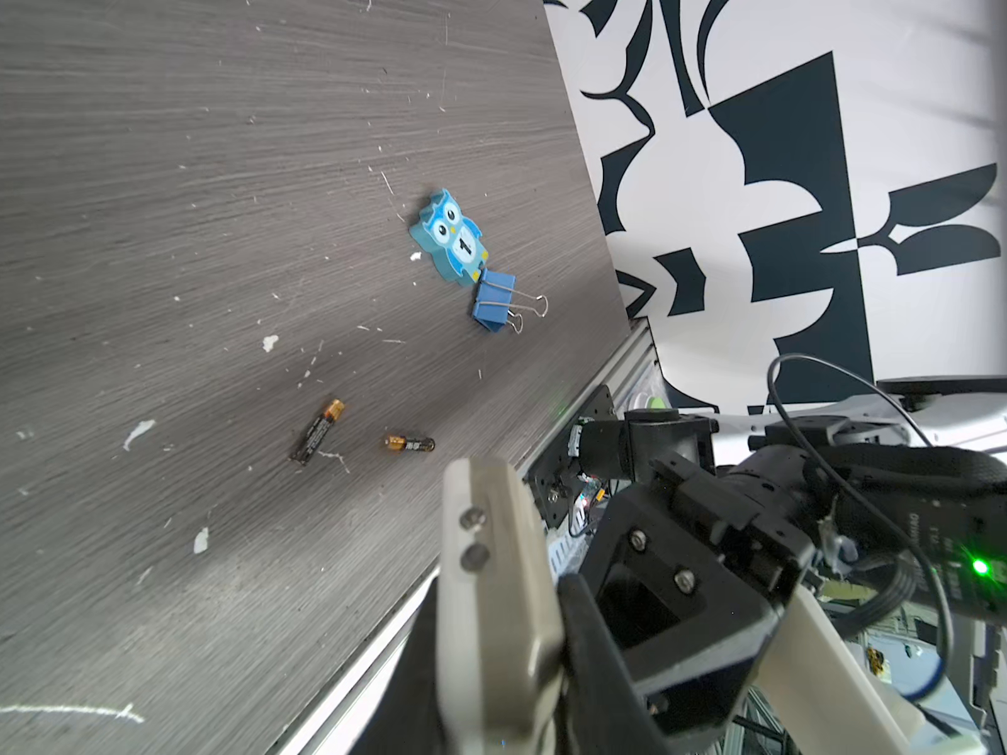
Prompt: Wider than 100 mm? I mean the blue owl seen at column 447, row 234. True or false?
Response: False.

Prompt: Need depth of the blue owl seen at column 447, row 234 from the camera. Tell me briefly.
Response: Estimated at 357 mm.

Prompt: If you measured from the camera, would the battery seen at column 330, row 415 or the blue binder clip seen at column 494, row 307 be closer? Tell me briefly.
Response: It looks like the battery is nearer.

